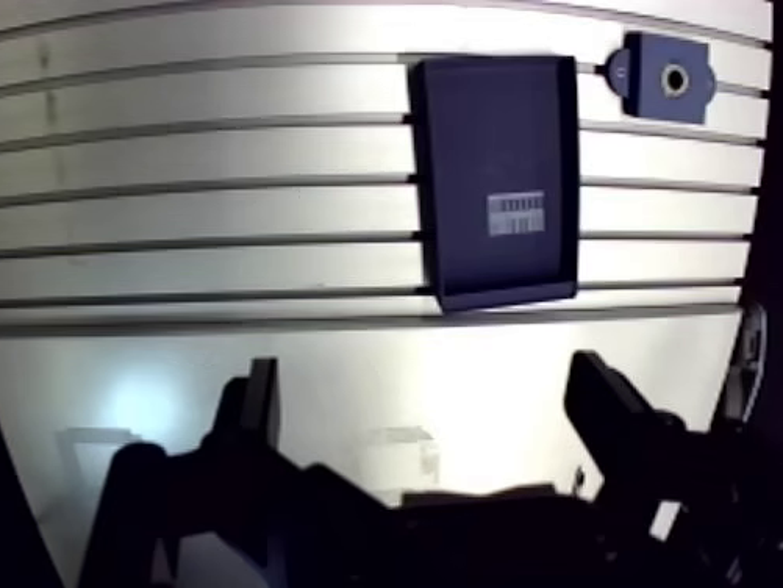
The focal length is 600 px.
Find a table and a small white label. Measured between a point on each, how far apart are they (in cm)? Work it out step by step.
Table: pixel (210, 204), depth ~ 49.1 cm
Small white label: pixel (516, 213), depth ~ 49.0 cm
Difference across the image ~ 25.9 cm
Depth difference = 49.1 - 49.0 = 0.1 cm
Distance = sqrt(difference across the image**2 + depth difference**2) = sqrt(25.9**2 + 0.1**2) = 25.9 cm
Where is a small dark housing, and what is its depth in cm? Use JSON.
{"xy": [661, 80], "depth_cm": 42.4}
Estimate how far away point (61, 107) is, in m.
0.454
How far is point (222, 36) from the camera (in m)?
0.436
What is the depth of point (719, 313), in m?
0.525
